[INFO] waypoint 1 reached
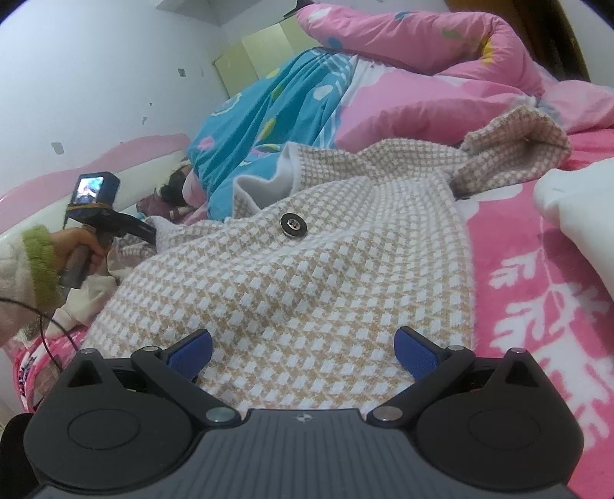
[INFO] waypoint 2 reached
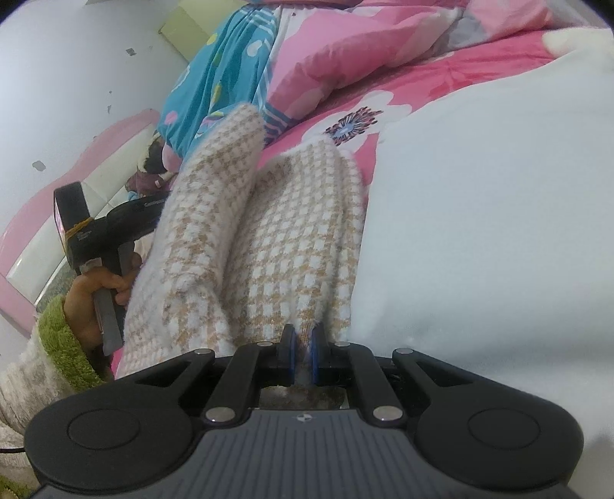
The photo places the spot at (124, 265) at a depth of 0.25m.
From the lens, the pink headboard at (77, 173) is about 1.06m away.
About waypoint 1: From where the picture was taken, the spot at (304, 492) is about 0.04m away.
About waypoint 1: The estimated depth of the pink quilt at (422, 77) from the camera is 0.51m.
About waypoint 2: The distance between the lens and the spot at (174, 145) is 0.83m.
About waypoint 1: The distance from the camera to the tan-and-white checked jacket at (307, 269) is 0.20m.
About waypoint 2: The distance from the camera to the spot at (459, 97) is 0.18m.
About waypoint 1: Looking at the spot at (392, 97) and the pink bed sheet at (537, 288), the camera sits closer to the pink bed sheet at (537, 288).
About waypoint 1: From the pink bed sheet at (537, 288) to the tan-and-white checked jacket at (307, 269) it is 0.15m.
